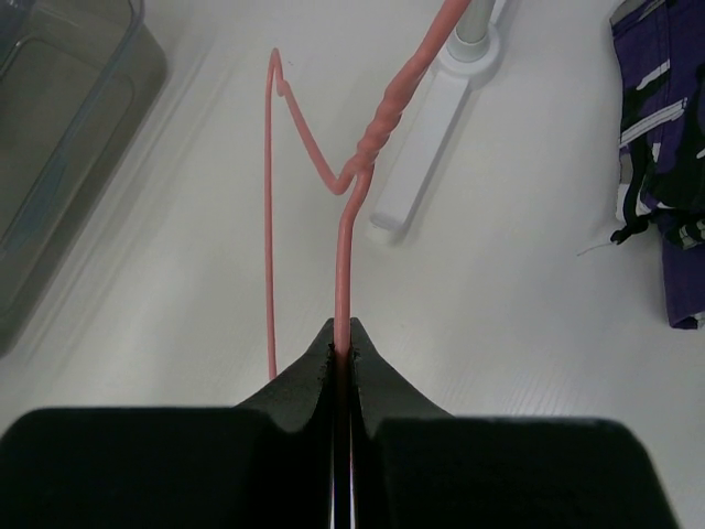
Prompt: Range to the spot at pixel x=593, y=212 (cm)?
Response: 35.0 centimeters

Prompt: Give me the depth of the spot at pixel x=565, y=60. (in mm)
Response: 374 millimeters

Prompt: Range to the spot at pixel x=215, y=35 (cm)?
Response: 45.4 centimeters

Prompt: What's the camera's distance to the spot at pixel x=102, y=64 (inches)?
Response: 18.9 inches

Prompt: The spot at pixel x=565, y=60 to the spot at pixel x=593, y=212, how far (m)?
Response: 0.139 meters

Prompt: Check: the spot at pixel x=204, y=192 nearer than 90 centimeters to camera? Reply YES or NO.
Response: YES

